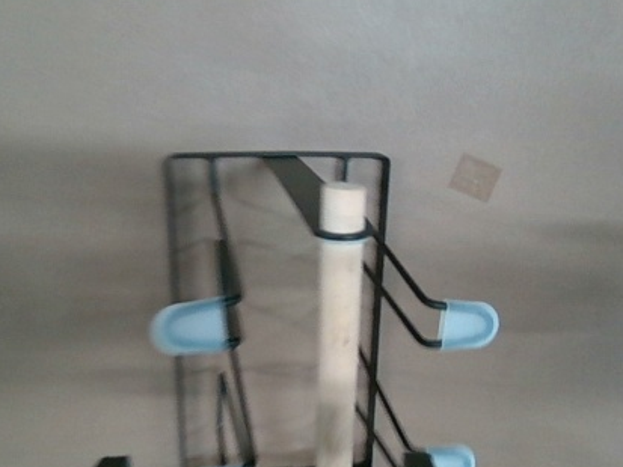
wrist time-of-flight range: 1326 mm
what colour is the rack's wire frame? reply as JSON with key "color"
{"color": "black"}
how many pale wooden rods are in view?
There is one pale wooden rod.
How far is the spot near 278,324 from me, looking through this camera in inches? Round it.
15 in
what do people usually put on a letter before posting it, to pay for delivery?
A postage stamp
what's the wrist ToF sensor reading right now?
The wrist time-of-flight sensor reads 1326 mm.
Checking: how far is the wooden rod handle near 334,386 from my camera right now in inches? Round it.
8 in
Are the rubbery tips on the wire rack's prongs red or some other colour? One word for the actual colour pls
Blue
